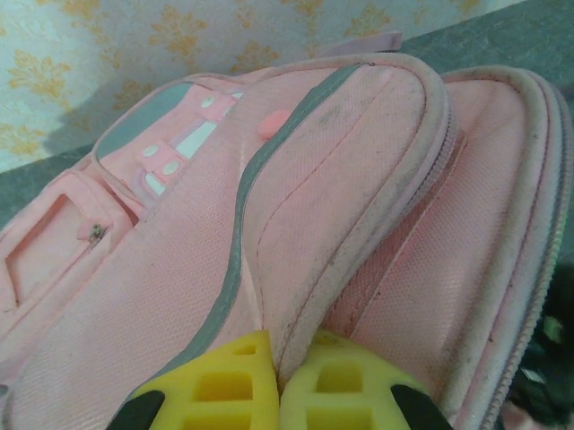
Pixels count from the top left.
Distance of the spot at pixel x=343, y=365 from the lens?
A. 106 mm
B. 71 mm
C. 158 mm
B
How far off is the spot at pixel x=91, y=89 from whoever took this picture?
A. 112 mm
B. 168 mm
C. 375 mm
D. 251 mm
C
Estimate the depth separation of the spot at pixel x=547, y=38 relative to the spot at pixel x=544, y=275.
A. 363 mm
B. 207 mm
A
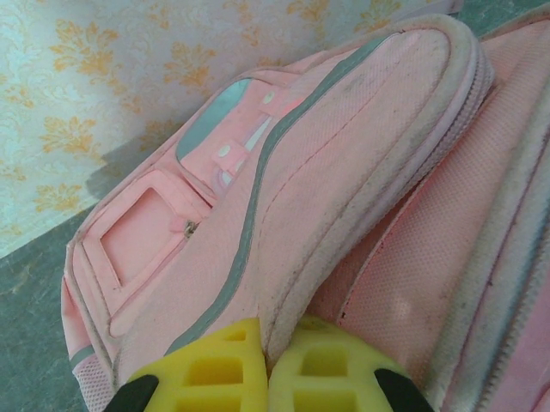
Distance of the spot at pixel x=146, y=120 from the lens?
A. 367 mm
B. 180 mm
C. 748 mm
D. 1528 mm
A
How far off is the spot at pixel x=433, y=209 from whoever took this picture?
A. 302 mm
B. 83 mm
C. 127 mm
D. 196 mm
B
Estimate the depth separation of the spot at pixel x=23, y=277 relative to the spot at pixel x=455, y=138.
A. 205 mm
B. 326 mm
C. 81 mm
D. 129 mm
B
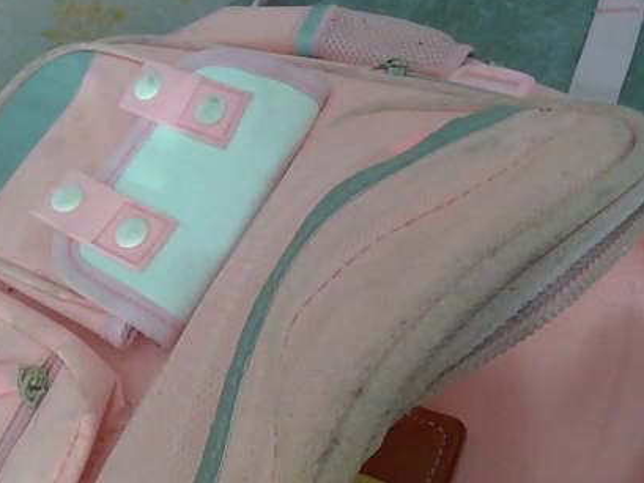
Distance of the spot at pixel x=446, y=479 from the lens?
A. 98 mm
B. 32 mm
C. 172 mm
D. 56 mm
C
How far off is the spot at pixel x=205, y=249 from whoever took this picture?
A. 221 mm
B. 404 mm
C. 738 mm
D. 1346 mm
A
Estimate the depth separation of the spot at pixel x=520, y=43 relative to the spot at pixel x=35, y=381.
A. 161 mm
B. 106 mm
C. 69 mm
A
